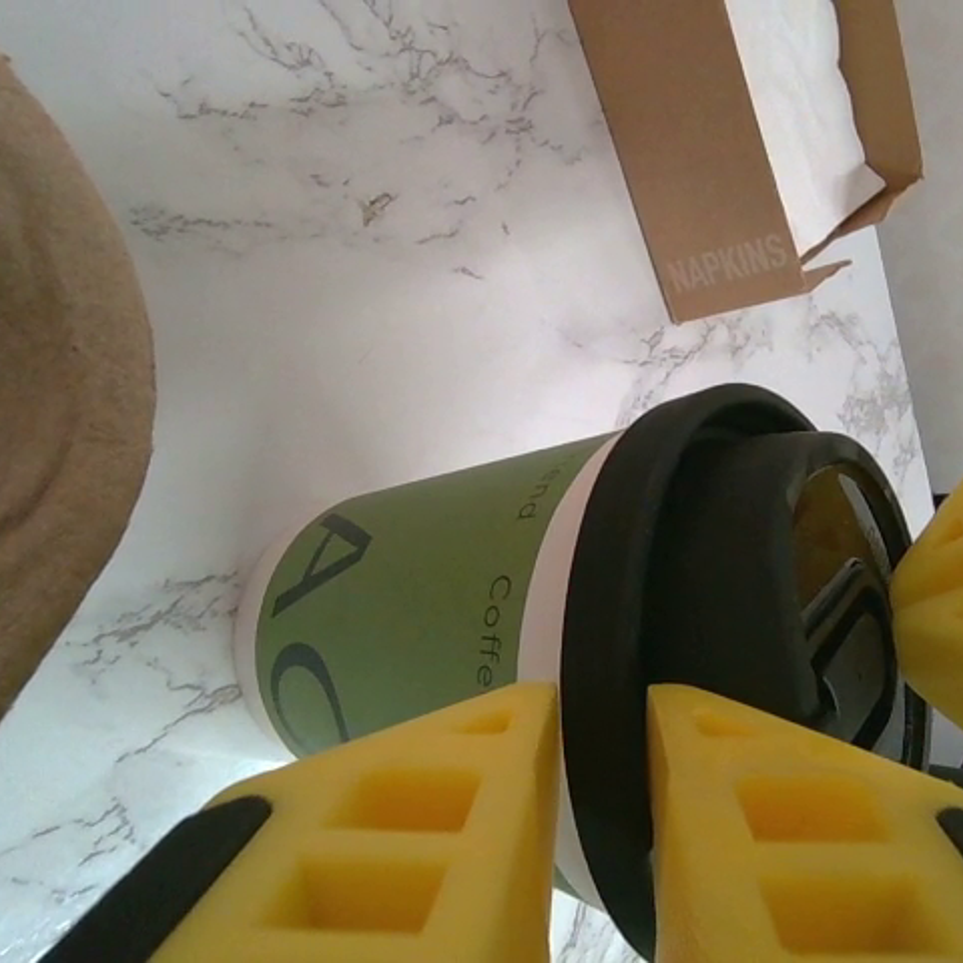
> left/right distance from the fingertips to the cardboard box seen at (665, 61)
Right: 1.8 centimetres.
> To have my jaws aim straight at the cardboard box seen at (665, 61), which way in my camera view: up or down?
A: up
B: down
A
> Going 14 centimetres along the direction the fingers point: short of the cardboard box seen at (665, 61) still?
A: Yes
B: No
A
